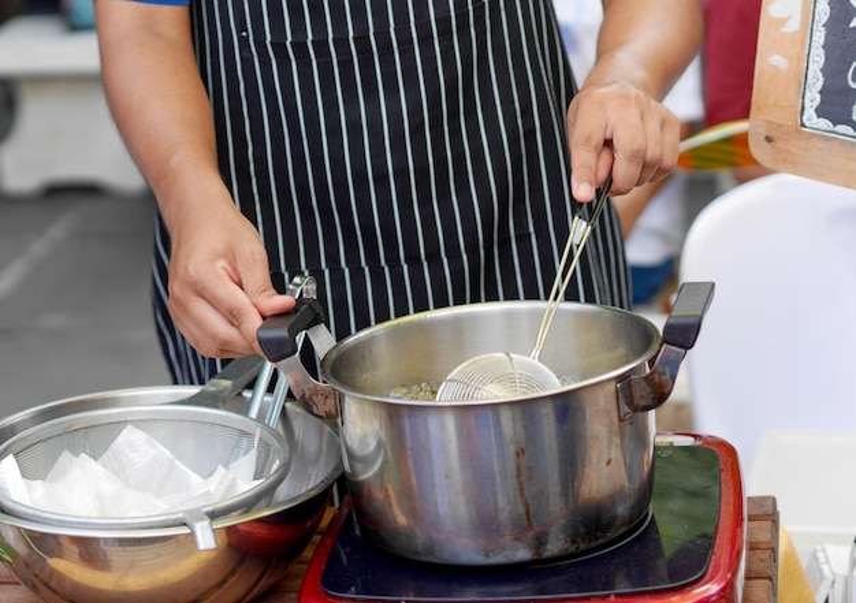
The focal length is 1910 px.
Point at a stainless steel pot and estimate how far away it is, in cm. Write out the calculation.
Pixel: (494, 443)
Opposite edges: (313, 410), (650, 423)
Apparent size = sqrt((650 - 313)^2 + (423 - 410)^2) = 337 px
Physical size: about 23.4 cm
Distance = focal length * physical size / apparent size = 1910 * 23.4 / 337 = 132.6 cm
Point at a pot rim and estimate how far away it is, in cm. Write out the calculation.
Pixel: (487, 308)
Opposite edges: (320, 363), (659, 338)
Apparent size = sqrt((659 - 320)^2 + (363 - 338)^2) = 340 px
Physical size: about 25.5 cm
Distance = focal length * physical size / apparent size = 1910 * 25.5 / 340 = 143.2 cm
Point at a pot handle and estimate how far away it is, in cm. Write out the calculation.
Pixel: (669, 352)
Opposite edges: (629, 417), (707, 282)
Apparent size = sqrt((707 - 629)^2 + (417 - 282)^2) = 156 px
Physical size: about 10.7 cm
Distance = focal length * physical size / apparent size = 1910 * 10.7 / 156 = 131.0 cm
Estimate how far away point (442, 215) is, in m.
1.808
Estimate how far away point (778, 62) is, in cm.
169.0
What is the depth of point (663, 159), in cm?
160.3
